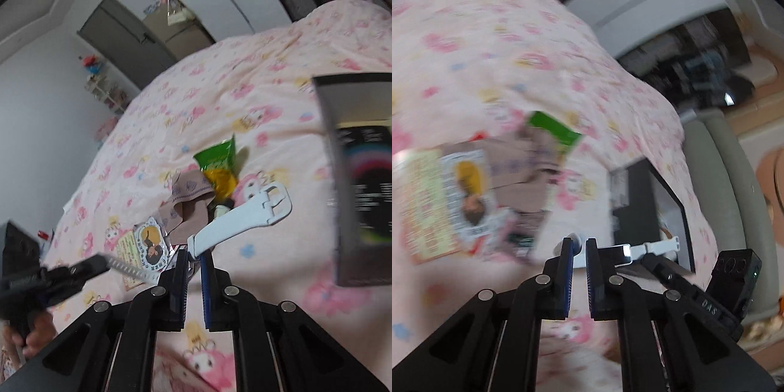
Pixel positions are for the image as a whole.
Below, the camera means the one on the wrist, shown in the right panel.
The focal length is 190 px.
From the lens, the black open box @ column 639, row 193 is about 357 millimetres away.
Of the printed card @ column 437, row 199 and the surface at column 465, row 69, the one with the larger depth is the surface at column 465, row 69.
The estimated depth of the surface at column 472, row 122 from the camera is 195 millimetres.
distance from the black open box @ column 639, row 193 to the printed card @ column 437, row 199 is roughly 334 millimetres
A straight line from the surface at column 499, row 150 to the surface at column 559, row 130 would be 119 millimetres long.
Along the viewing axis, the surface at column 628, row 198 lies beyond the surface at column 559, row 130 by 68 millimetres.
